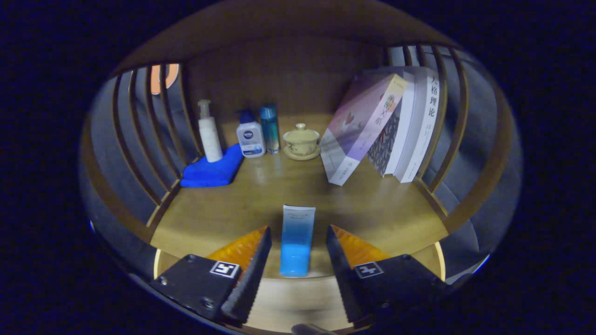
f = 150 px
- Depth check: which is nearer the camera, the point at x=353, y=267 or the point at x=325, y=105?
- the point at x=353, y=267
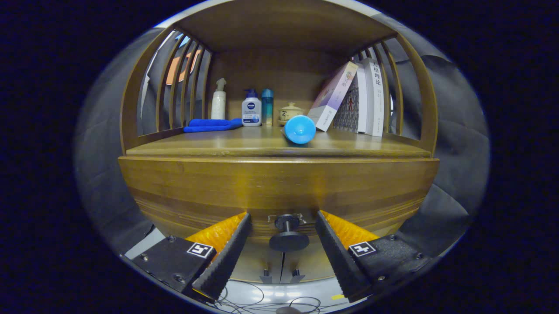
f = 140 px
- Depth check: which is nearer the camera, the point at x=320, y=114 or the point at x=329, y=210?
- the point at x=329, y=210
